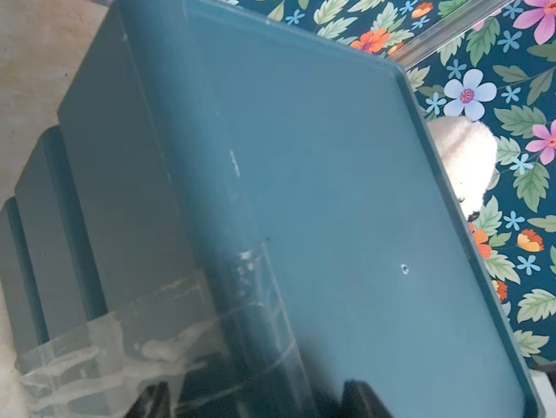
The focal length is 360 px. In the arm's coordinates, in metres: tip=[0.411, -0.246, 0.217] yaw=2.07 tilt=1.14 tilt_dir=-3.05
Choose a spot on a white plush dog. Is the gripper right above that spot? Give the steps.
White plush dog: pixel (464, 139)
Where the gripper would land: (261, 402)
Gap right in the image ≈ 0.328 m
Gap up in the image ≈ 0.260 m
Image right, in the arm's axes = (cos(yaw), sin(yaw)) = (cos(2.07), sin(2.07)) = (-0.479, 0.878)
Image up, in the arm's axes = (-sin(yaw), cos(yaw)) = (-0.878, -0.479)
Move = gap right × image right + gap up × image up = 0.328 × (-0.479, 0.878) + 0.260 × (-0.878, -0.479) = (-0.385, 0.163) m
Goal = tip + move = (0.411, -0.246) + (-0.385, 0.163) = (0.026, -0.083) m
Length of the move = √((-0.385)² + 0.163²) = 0.418 m
Lined up (within 0.02 m)? 0.418 ≥ 0.02, so no
